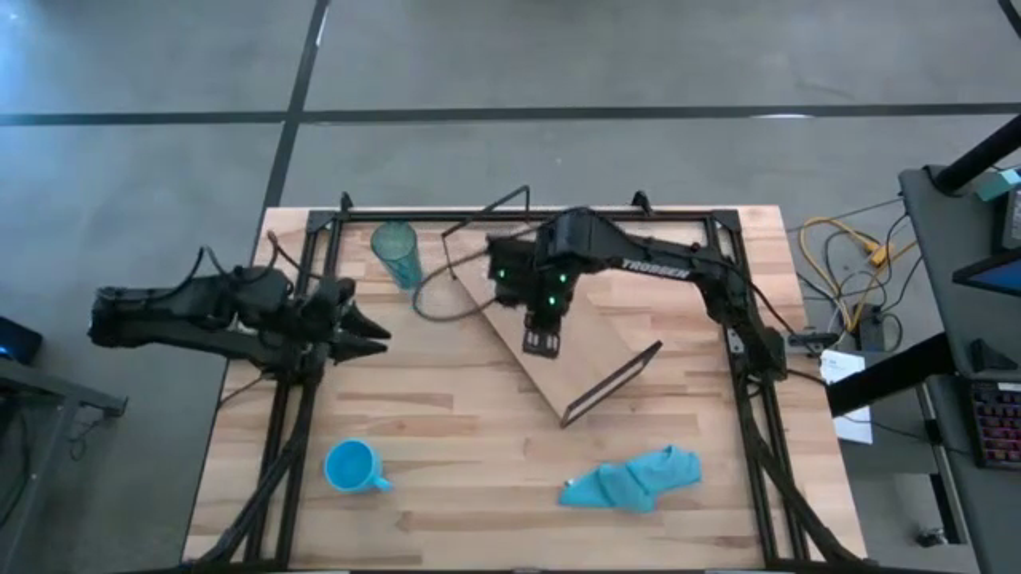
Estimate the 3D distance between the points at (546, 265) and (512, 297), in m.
0.106
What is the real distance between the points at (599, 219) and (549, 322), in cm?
20.4
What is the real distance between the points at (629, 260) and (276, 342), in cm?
64.1
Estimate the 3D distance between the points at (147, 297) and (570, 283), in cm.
60.3
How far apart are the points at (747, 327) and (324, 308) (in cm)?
64.0
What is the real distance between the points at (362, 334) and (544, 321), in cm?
28.4
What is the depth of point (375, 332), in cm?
78.9
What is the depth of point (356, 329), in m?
0.788
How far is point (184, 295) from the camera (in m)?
0.711
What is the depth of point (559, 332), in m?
0.760
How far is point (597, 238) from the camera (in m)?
0.641
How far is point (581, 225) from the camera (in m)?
0.642
